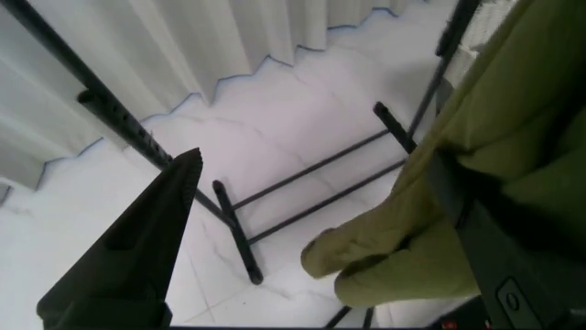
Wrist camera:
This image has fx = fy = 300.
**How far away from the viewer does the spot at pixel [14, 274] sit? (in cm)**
Approximately 103 centimeters.

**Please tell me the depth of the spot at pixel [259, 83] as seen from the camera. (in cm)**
Its depth is about 132 centimeters.

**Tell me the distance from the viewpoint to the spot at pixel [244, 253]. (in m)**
The camera is 0.97 meters from the spot at pixel [244, 253].

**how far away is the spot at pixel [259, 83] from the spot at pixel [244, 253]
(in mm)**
About 740 millimeters.

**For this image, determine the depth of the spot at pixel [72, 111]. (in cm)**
Roughly 101 centimeters from the viewpoint.

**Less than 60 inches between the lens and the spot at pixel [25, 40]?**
yes

